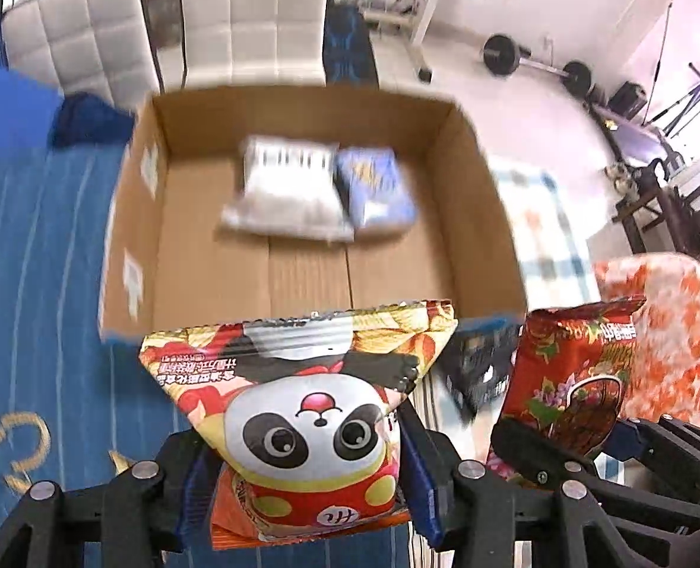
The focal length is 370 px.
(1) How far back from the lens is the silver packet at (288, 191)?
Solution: 34.1 centimetres, roughly.
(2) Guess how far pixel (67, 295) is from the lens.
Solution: 30.4 centimetres.
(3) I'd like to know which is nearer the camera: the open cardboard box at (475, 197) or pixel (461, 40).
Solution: It looks like the open cardboard box at (475, 197) is nearer.
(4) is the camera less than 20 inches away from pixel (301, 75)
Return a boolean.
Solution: False
